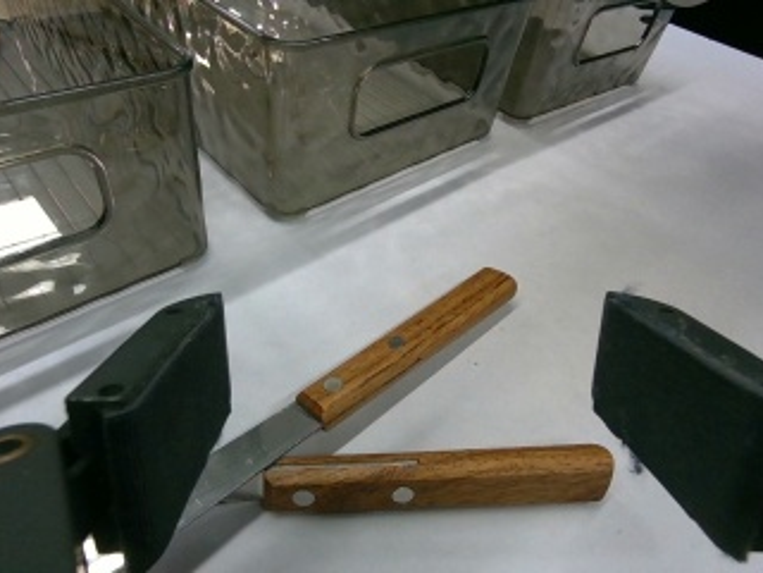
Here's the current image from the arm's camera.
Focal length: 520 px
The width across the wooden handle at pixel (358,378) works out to 14 mm.
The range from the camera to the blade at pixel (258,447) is 140 mm.
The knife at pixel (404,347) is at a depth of 168 mm.
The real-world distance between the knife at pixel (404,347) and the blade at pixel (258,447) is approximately 55 mm.
